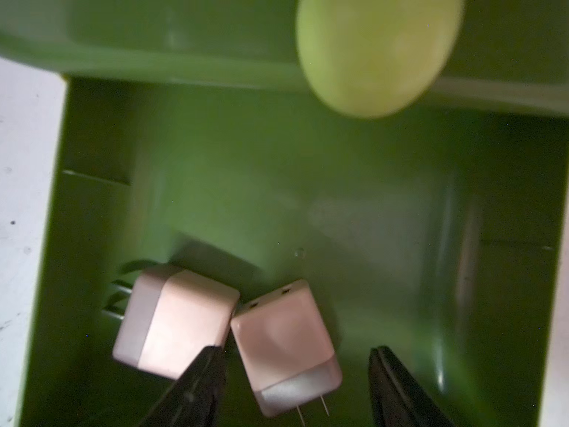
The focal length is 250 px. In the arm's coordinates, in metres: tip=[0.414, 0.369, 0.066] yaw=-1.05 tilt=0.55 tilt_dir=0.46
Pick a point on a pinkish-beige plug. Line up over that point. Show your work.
Pinkish-beige plug: pixel (284, 336)
Spot straight below the gripper: (303, 345)
Offset right in the image ≈ -0.008 m
Offset up in the image ≈ 0.004 m
Image right, in the arm's axes = (cos(yaw), sin(yaw)) = (cos(-1.05), sin(-1.05)) = (0.498, -0.867)
Image up, in the arm's axes = (-sin(yaw), cos(yaw)) = (0.867, 0.498)
Move = offset right · image right + offset up · image up = -0.008 · (0.498, -0.867) + 0.004 · (0.867, 0.498) = (-0.001, 0.009) m
Goal = tip + move = (0.414, 0.369) + (-0.001, 0.009) = (0.413, 0.378) m
Length of the move = √((-0.001)² + 0.009²) = 0.009 m
Lined up to begin with (within 0.02 m)? 0.009 < 0.02, so yes
